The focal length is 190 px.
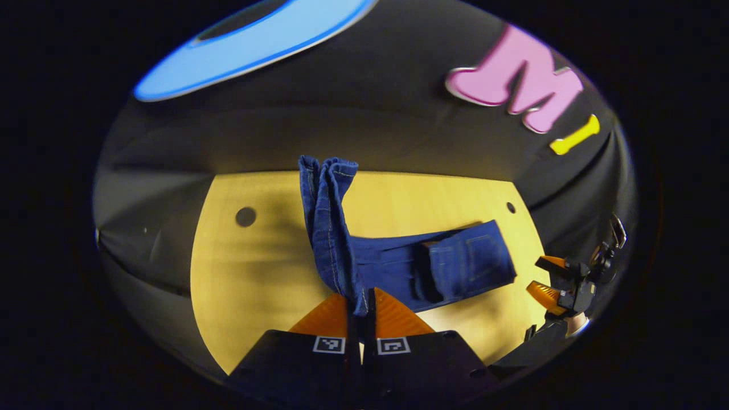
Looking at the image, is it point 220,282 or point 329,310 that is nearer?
point 329,310

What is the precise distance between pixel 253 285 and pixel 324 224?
295 millimetres

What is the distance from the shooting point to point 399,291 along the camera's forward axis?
334mm

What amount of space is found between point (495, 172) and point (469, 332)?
58.0cm

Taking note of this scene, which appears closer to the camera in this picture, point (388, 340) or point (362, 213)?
point (388, 340)

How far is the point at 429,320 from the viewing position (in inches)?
12.17

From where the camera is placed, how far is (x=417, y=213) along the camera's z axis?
44.8 cm

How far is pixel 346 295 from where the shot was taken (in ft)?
0.410

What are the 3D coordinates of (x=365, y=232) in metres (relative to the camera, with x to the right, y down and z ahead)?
(0.003, 0.058, 0.401)

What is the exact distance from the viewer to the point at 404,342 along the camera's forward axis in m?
0.060

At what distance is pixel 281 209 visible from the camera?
39.0 cm

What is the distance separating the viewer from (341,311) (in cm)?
10.1

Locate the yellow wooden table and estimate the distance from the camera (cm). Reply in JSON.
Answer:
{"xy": [256, 273], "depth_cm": 31.0}

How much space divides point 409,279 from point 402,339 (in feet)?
1.034

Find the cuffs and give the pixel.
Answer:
(327,171)

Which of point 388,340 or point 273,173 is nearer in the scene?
point 388,340

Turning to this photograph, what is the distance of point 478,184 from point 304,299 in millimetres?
658

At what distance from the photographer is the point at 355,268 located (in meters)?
0.138

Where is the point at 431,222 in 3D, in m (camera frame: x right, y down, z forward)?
(0.174, 0.037, 0.443)
